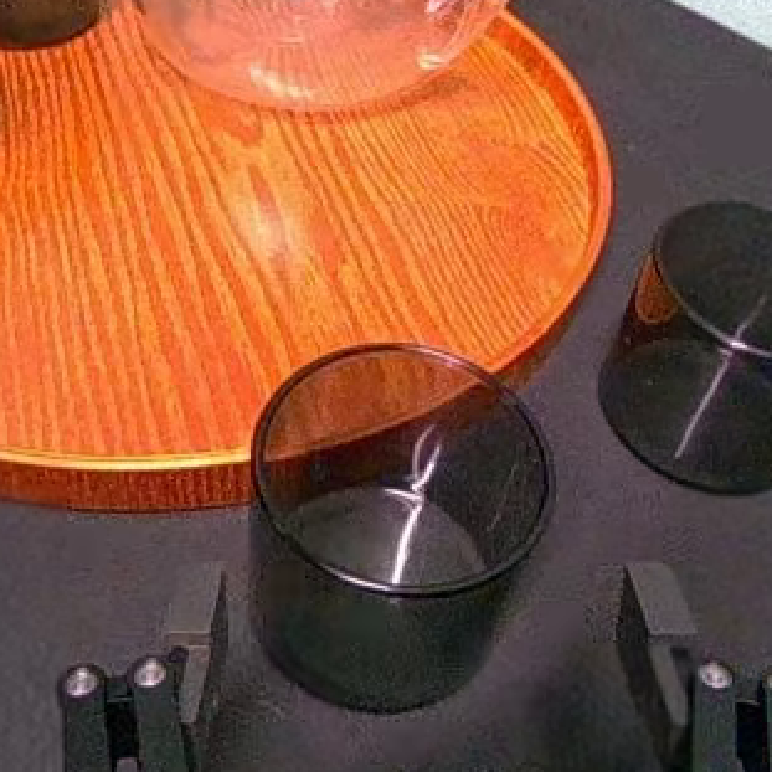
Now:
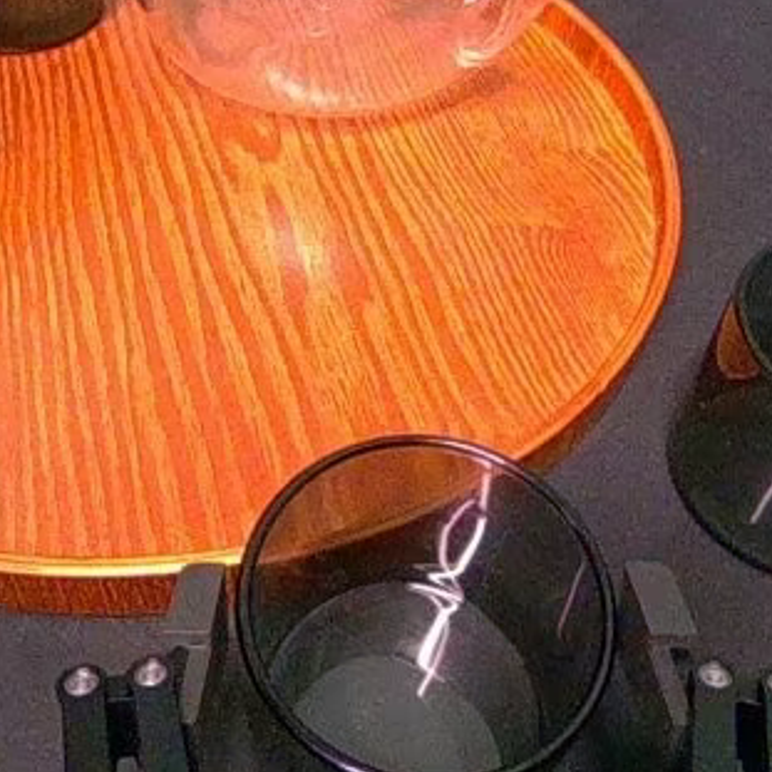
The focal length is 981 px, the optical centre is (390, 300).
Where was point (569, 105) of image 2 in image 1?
[516, 106]
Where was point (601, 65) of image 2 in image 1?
[544, 73]
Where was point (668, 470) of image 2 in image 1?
[599, 402]
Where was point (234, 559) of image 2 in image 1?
[235, 457]
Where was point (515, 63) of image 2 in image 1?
[468, 70]
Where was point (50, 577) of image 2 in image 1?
[77, 469]
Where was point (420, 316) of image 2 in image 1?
[387, 276]
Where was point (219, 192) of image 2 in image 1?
[209, 171]
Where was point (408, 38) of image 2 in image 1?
[377, 41]
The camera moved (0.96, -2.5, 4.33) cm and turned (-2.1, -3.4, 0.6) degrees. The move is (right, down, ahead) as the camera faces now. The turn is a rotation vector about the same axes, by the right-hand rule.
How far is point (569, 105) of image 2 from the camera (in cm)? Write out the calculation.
Match in image 1: (516, 106)
Lens distortion: small
Without the rotation = (516, 106) rotated by (2.1, 3.4, -0.6) degrees = (575, 65)
Shift in y = 65 − 105 = -40 px
Pixels from centre = 65 − 300 = -235 px
Depth = (focal length × move down − pixels from centre × move ahead) ÷ shift = (981 × (-2.5) − (-235) × 4.33) ÷ (-40) = (-2452.5 − (-1017.55)) ÷ (-40) = -1434.95 ÷ (-40) = 35.9 cm
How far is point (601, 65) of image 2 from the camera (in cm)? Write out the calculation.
Match in image 1: (544, 73)
Lens distortion: small
Without the rotation = (544, 73) rotated by (2.1, 3.4, -0.6) degrees = (603, 30)
Shift in y = 30 − 65 = -35 px
Pixels from centre = 30 − 300 = -270 px
Depth = (focal length × move down − pixels from centre × move ahead) ÷ shift = (981 × (-2.5) − (-270) × 4.33) ÷ (-35) = (-2452.5 − (-1169.1)) ÷ (-35) = -1283.4 ÷ (-35) = 36.7 cm
